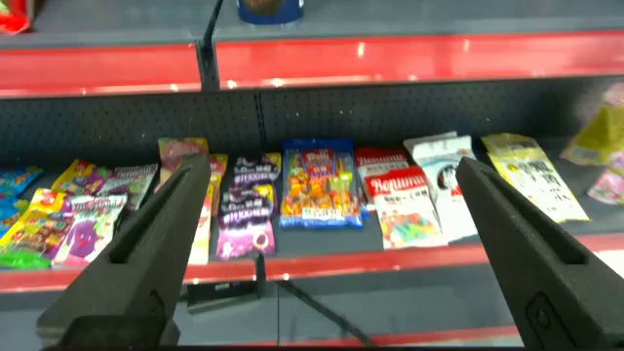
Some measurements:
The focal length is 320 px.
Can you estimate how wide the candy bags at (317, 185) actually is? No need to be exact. 0.15 m
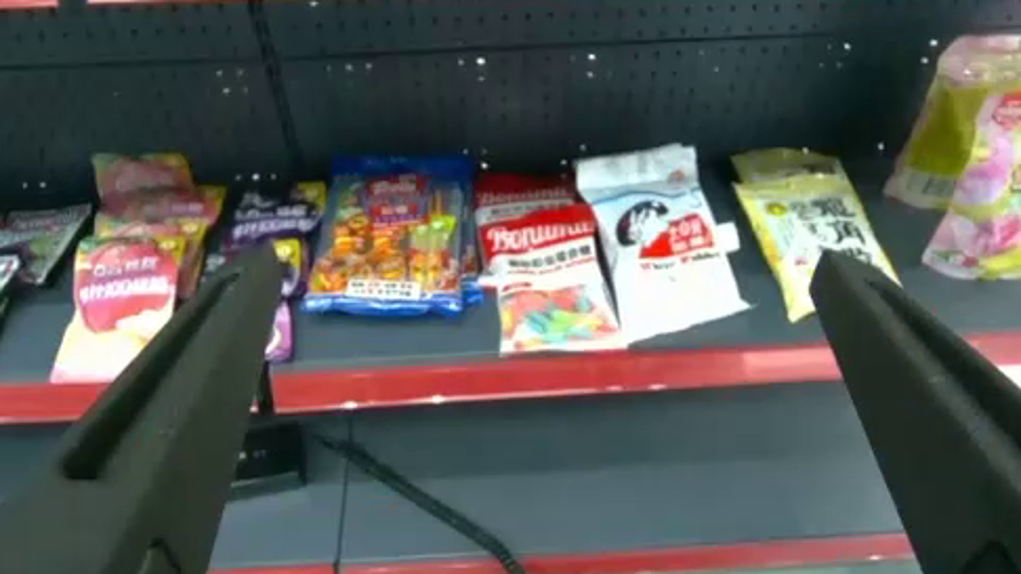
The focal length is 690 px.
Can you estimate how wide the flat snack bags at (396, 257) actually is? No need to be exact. 0.16 m
